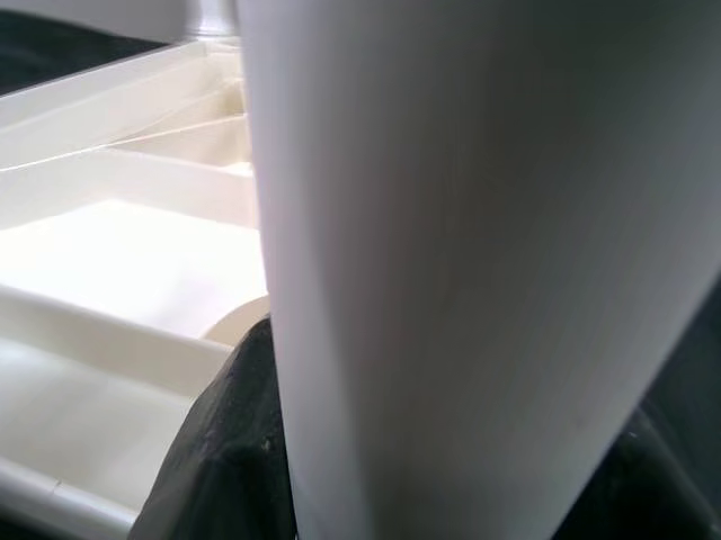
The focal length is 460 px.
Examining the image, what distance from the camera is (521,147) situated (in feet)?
0.155

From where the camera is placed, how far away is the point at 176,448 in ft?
0.202

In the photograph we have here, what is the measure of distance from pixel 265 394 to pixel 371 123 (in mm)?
39

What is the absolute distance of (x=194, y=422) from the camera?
0.208 ft

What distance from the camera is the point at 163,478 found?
5.9 centimetres

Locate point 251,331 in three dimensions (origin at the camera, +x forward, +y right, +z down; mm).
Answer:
(78, -19, 11)

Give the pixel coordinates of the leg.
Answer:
[473, 258]

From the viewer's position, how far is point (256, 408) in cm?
6.2

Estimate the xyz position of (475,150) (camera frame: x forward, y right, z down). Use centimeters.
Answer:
(4.8, 1.2, -1.2)

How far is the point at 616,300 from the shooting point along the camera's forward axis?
57mm

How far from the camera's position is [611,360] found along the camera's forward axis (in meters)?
0.062

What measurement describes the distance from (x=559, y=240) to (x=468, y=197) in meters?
0.012

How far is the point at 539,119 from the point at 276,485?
5.4 cm

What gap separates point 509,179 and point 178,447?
5.4cm

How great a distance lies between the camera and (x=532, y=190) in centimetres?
4.9
